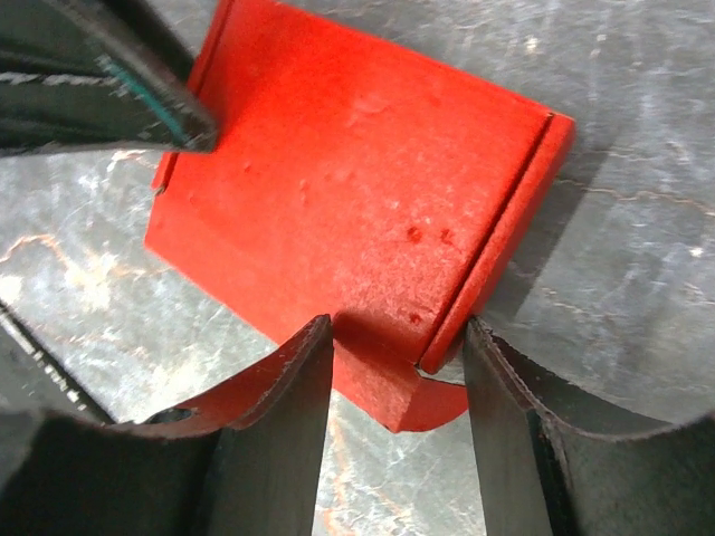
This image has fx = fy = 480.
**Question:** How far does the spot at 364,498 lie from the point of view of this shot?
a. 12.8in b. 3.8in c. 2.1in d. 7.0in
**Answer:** d

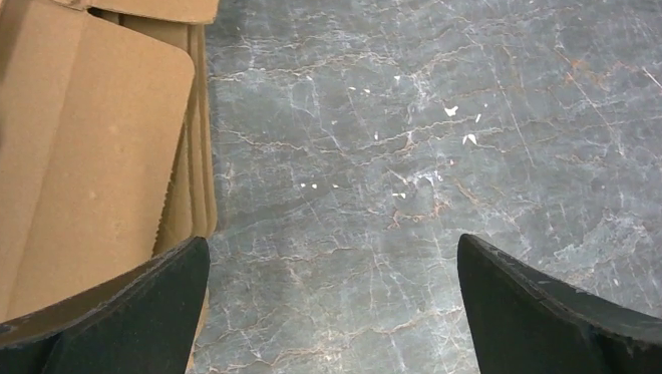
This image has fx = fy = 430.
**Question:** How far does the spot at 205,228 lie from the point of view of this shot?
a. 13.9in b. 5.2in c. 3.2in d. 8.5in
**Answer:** d

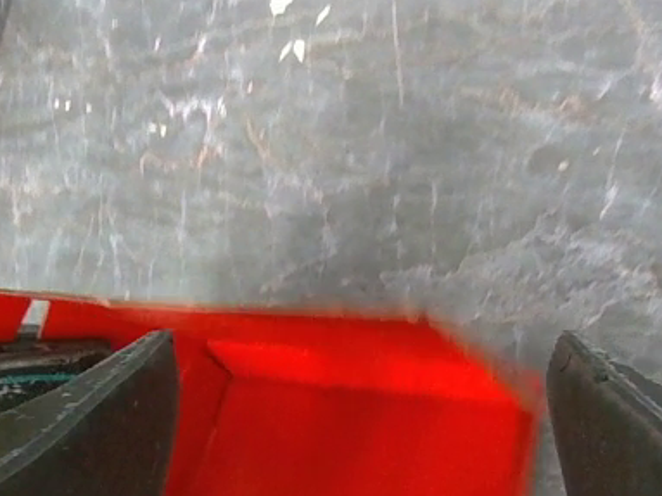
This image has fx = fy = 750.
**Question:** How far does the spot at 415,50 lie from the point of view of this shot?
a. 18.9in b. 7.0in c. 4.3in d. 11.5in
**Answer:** d

